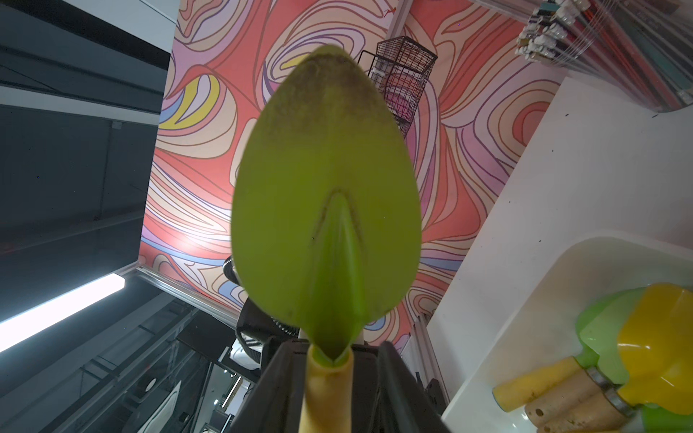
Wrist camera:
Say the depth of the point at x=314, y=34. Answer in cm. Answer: about 61.2cm
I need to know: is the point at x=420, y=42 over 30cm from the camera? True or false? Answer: true
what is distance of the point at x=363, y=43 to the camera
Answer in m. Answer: about 0.600m
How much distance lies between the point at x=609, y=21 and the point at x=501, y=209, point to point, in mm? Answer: about 342mm
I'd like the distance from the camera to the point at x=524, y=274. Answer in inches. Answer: about 15.9in
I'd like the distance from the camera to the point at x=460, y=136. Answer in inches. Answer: about 24.2in
